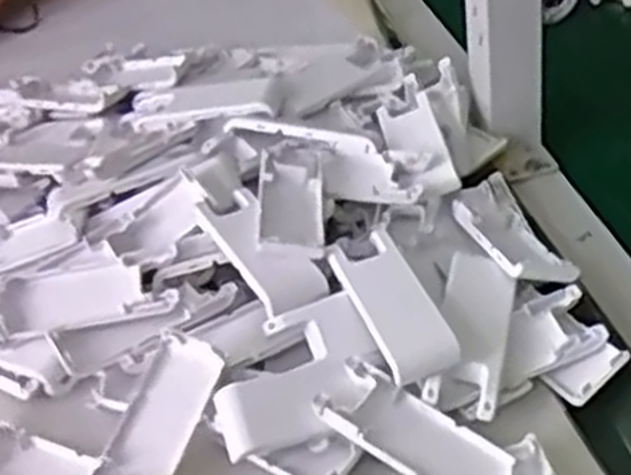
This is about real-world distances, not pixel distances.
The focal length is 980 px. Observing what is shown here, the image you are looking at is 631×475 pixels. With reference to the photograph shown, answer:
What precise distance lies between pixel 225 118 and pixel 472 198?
0.570 ft

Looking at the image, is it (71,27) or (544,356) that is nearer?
(544,356)

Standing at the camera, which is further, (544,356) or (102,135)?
(102,135)

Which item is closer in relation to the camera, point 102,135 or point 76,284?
point 76,284

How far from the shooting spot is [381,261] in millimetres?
548

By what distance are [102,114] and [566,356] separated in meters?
0.402

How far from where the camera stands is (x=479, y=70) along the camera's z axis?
0.666 metres

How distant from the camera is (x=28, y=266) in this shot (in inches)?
24.20

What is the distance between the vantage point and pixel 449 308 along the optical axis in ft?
1.752

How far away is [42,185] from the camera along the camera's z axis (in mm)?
688

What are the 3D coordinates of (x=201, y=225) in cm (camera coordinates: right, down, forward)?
(-6.8, -0.7, 59.1)

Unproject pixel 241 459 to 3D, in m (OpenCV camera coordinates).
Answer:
(-0.037, 0.110, 0.496)

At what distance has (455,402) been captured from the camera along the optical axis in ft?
1.710

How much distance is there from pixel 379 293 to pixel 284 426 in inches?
3.70

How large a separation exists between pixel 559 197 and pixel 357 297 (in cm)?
18.5

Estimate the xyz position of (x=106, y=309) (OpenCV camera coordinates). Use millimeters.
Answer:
(-118, 40, 562)

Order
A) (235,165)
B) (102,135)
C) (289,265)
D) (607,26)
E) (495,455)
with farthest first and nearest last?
(607,26) > (102,135) > (235,165) > (289,265) > (495,455)

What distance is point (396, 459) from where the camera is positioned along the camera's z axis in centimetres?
48.8

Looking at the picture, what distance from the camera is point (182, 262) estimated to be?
0.576 meters

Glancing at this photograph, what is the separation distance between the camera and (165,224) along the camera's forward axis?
1.987 ft

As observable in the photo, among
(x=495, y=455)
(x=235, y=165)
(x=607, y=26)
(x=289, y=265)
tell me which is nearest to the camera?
(x=495, y=455)

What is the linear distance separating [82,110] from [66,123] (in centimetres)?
1.6

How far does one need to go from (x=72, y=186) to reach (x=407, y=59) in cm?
28.6
